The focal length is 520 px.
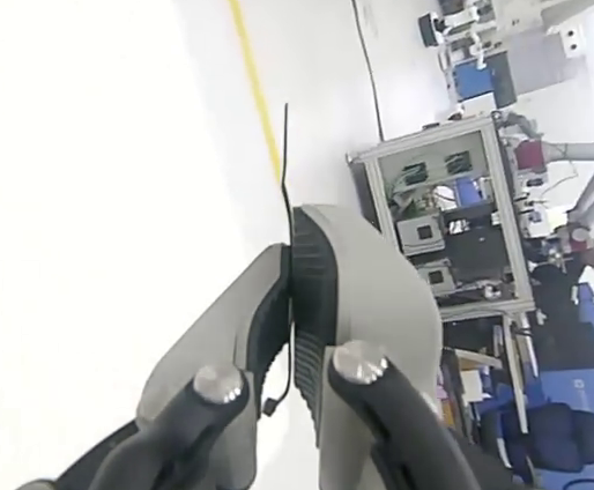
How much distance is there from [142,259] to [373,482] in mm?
387

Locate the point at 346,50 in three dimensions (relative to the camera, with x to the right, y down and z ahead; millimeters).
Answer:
(362, -1455, 3822)

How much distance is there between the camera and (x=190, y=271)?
49.7cm

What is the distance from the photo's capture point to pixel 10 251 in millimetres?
325

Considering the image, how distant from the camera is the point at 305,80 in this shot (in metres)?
2.95

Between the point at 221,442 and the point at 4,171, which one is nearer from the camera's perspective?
the point at 221,442

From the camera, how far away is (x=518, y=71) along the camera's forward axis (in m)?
5.80

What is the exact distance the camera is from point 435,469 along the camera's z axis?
0.07 meters

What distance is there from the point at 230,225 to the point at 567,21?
20.849ft

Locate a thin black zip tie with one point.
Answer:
[284,165]

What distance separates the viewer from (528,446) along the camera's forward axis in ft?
13.05

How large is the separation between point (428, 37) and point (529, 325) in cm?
372.3

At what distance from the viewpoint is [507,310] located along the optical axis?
126.76 inches

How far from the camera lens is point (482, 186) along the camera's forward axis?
343.3cm

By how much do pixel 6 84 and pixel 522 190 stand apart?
390.5 cm

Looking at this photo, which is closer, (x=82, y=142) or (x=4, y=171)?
(x=4, y=171)

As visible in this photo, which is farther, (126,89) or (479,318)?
(479,318)

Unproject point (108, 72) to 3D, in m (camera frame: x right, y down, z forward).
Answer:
(-0.166, -0.152, 0.444)
